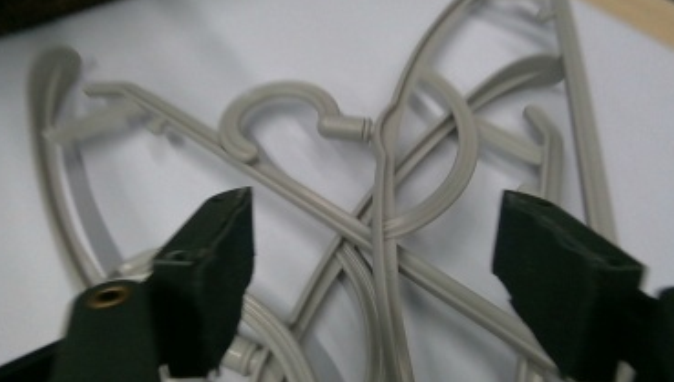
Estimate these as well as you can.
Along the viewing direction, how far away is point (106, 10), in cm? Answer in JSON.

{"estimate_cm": 30.4}

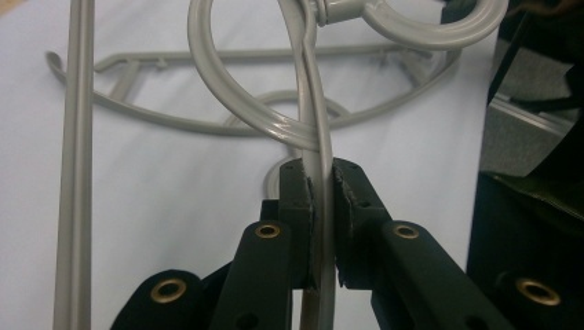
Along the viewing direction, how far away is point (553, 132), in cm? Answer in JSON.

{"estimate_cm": 132.1}

